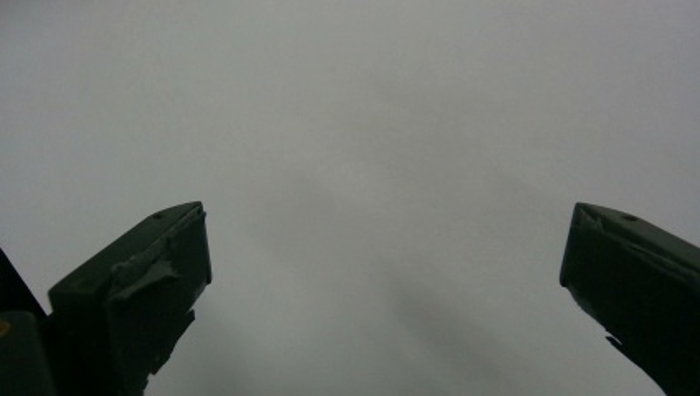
1. Would you say point (253,32) or point (501,353) is farther from the camera?
point (253,32)
2. How far does the camera sit from point (510,334), in cm?
15
3. What's the camera's distance to point (276,114), in cm?
21
4. Is point (326,322) in front of point (268,149), as seen from the camera?
yes
5. Next, the distance between point (326,322) and point (276,114). I need it in cm.
12
6. Estimate the distance from the camera to point (165,377). I need it in cm.
15
7. What's the distance between point (501,353) and point (165,377), in cm?
14
